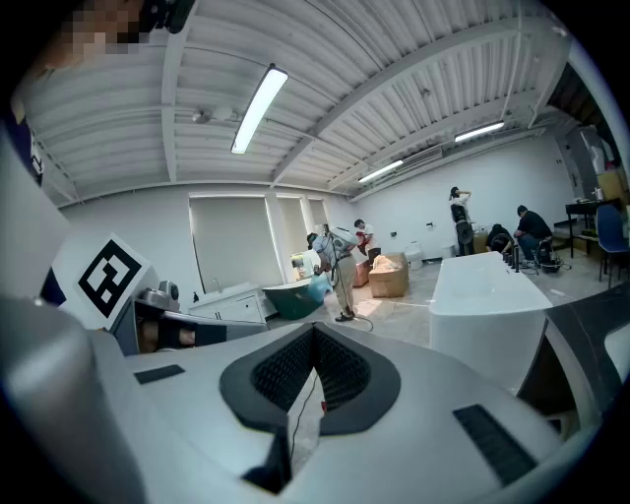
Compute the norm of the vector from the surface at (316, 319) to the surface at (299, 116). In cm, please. roughly 306 centimeters
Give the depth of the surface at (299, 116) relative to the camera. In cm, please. roughly 163 centimeters
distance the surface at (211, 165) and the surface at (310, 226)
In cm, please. roughly 258 centimeters
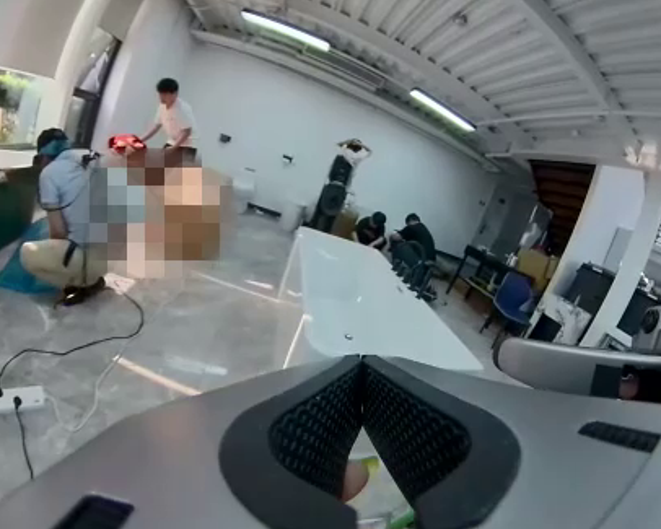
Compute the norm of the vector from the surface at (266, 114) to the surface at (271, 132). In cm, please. roughly 32 centimeters
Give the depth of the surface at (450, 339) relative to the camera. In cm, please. roughly 105 centimeters
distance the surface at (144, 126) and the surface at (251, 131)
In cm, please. roughly 171 centimeters
